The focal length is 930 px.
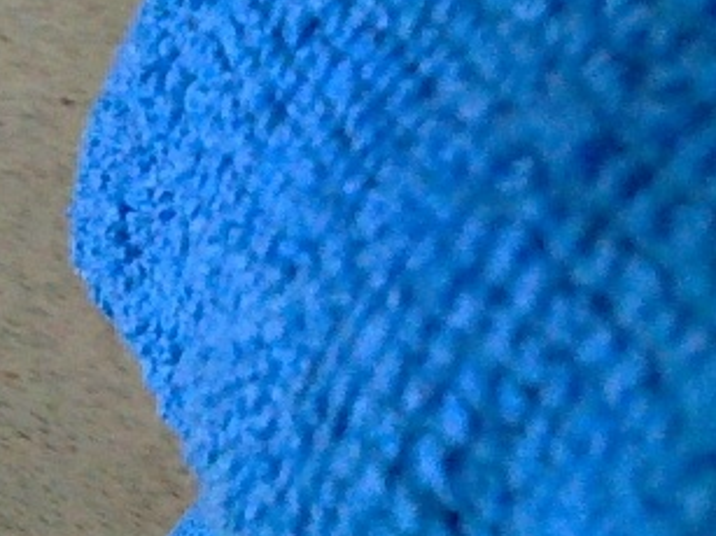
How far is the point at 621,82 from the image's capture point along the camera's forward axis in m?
0.057

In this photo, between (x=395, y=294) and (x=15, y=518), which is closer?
(x=395, y=294)

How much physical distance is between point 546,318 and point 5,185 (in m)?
0.340

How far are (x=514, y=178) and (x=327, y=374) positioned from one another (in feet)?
0.066

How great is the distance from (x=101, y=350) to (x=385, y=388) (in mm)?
315

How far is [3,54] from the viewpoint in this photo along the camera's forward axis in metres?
0.368

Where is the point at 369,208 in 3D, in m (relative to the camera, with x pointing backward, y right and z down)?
(-0.069, 0.001, -0.004)

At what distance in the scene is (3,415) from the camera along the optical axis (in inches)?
14.03

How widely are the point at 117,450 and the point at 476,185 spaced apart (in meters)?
0.322

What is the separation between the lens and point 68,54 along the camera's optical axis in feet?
1.220

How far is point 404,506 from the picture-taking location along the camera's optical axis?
2.48 inches

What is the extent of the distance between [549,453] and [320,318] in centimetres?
2.1

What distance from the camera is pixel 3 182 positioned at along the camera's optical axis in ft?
1.193

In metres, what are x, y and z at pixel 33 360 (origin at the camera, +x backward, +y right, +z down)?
(-0.359, -0.121, 0.034)

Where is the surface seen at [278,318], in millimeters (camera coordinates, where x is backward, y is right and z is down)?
(-74, -6, 4)

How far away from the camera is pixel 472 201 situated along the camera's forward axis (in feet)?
0.207

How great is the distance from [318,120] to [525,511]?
0.112 feet

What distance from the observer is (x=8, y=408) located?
35.7 cm

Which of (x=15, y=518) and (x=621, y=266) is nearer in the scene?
(x=621, y=266)

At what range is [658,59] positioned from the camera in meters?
0.056
